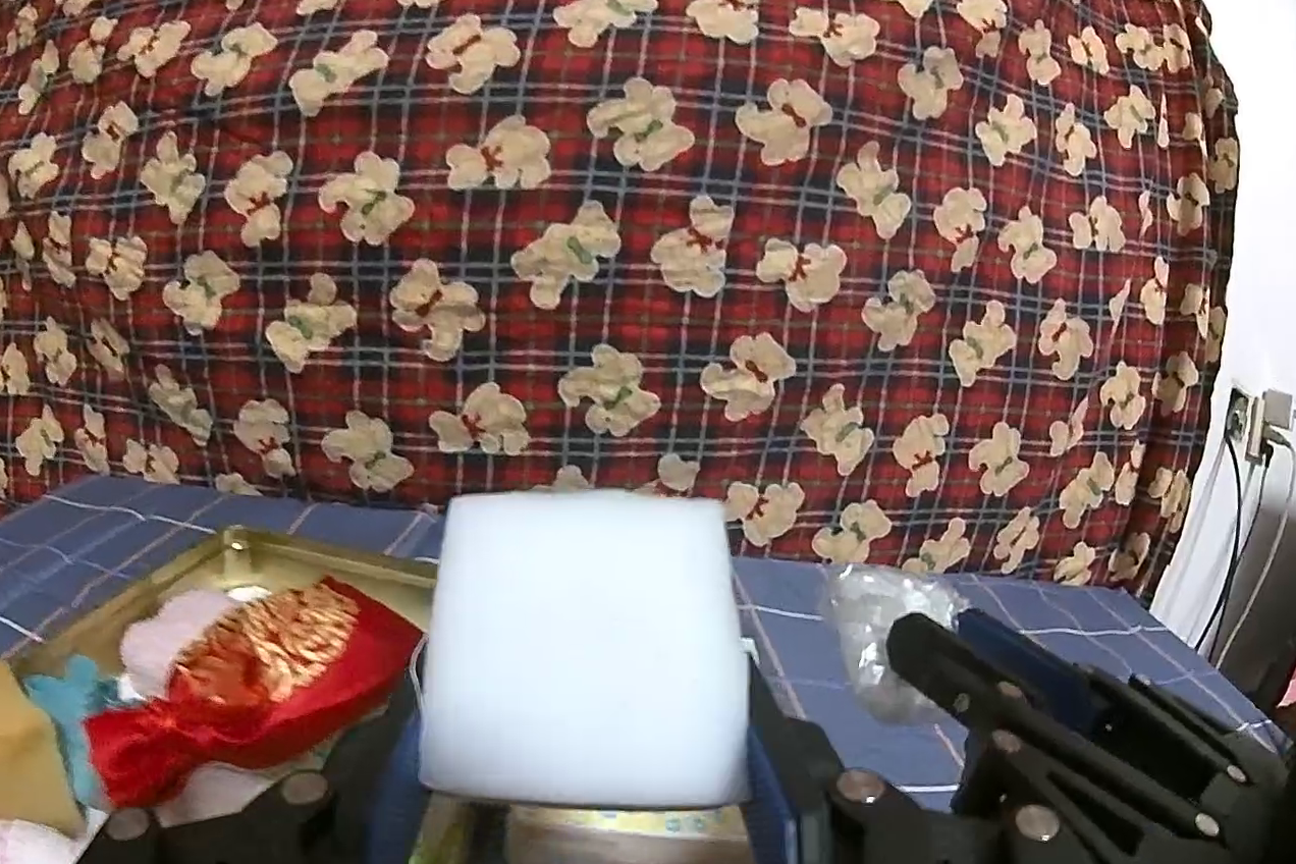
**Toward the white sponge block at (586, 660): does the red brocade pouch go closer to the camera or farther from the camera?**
closer

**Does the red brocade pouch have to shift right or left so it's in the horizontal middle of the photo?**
right

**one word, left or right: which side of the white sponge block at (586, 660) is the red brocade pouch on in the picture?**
left

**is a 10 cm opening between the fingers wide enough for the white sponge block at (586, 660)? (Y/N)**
Y

